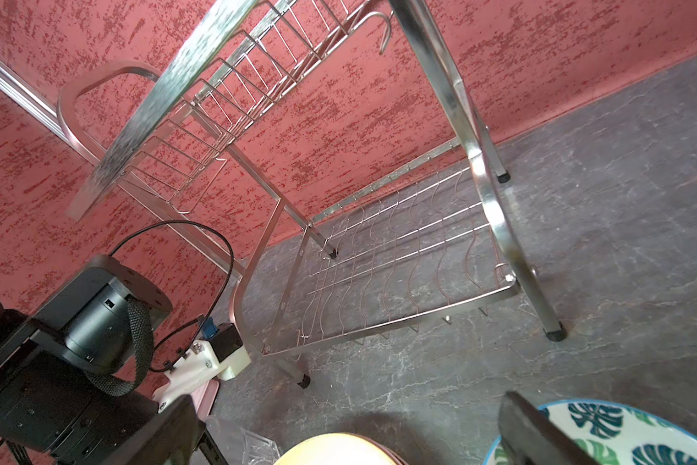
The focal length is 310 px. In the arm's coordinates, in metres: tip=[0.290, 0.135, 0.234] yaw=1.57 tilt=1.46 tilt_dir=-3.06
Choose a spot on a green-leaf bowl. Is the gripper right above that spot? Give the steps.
Green-leaf bowl: pixel (670, 464)
Going straight down, the gripper lands: below the image
Offset right in the image ≈ 0.083 m
Offset up in the image ≈ 0.015 m
Image right, in the arm's axes = (cos(yaw), sin(yaw)) = (cos(1.57), sin(1.57)) = (0.001, 1.000)
Image up, in the arm's axes = (-sin(yaw), cos(yaw)) = (-1.000, 0.001)
Move = offset right × image right + offset up × image up = 0.083 × (0.001, 1.000) + 0.015 × (-1.000, 0.001) = (-0.015, 0.083) m
New position = tip + move = (0.290, 0.135) + (-0.015, 0.083) = (0.275, 0.218) m
Length of the move = √((-0.015)² + 0.083²) = 0.084 m
Lined up (within 0.02 m)? 0.084 ≥ 0.02, so no
